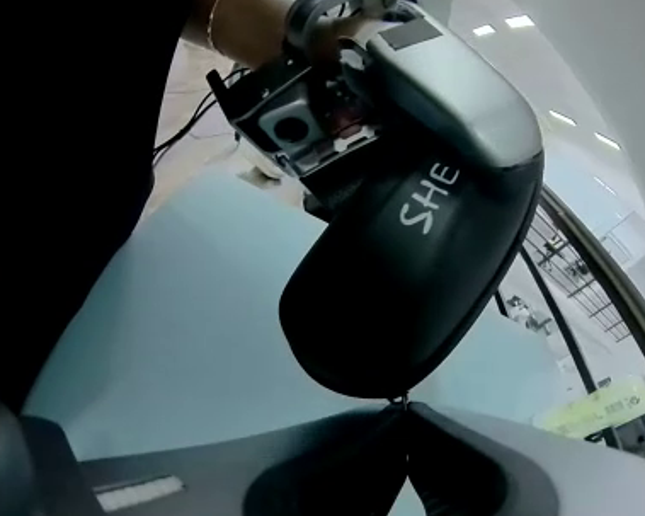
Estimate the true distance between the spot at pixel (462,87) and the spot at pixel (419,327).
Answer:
Roughly 3.7 in.
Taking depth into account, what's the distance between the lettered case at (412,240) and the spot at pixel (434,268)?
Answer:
Roughly 0.5 in.
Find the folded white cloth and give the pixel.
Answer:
No folded white cloth in view, so I can't say.
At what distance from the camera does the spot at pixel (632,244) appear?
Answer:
Roughly 103.8 in.
